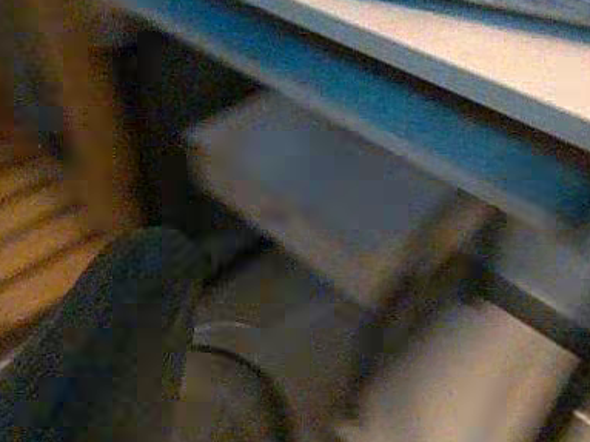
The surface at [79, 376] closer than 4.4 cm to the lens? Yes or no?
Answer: No.
